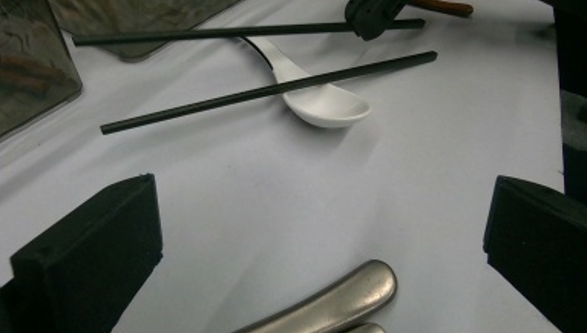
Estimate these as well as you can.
<question>For my depth test, please say which of the spot at [256, 187] and the white ceramic spoon at pixel [324, 108] is the farther object.</question>
<answer>white ceramic spoon at pixel [324, 108]</answer>
<question>Guess how far the spot at [367, 69] is from the lens. I need it in inches.</question>
<answer>8.9</answer>
<question>How far back from the lens is the spot at [236, 88], in inches?</question>
<answer>8.3</answer>
<question>What distance is the spot at [195, 229] from the camera at, in inches?</question>
<answer>5.8</answer>
<question>Looking at this photo, what's the depth of the spot at [170, 330], in inches?</question>
<answer>4.7</answer>
<question>How far away from the viewer does the spot at [540, 138] sit, in inches?</question>
<answer>8.6</answer>
<question>What is the distance between the camera and the spot at [72, 25], in inches?</question>
<answer>8.5</answer>
